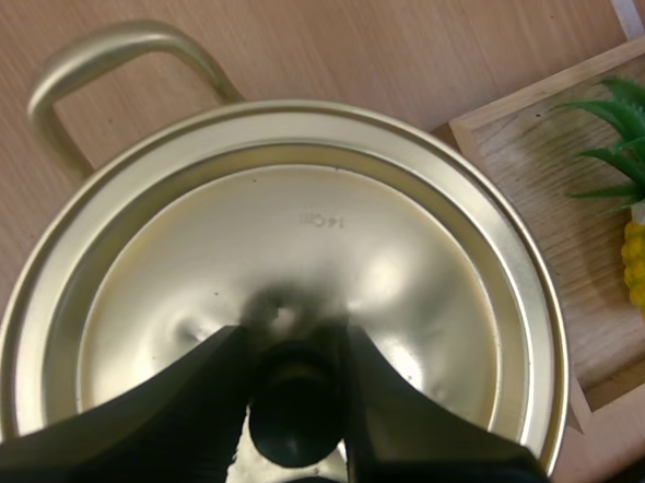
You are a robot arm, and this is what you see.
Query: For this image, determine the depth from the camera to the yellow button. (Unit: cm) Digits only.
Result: not in this picture
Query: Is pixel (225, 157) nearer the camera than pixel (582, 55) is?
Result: yep
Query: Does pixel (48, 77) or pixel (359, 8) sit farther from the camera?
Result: pixel (359, 8)
